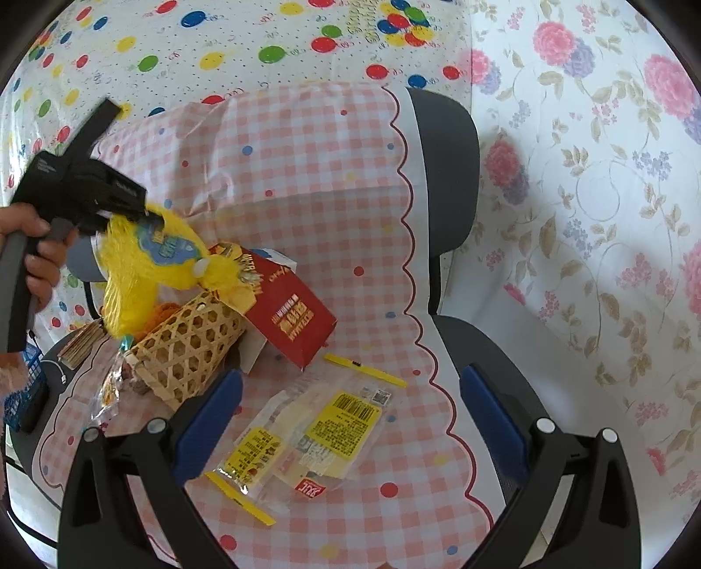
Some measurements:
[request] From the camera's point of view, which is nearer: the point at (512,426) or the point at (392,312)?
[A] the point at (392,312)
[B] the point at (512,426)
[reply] B
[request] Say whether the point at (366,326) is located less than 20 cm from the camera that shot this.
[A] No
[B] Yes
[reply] A
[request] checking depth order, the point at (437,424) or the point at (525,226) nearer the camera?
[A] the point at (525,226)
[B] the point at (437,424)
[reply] B
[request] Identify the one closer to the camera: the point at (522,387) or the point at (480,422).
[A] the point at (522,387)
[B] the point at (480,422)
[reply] B
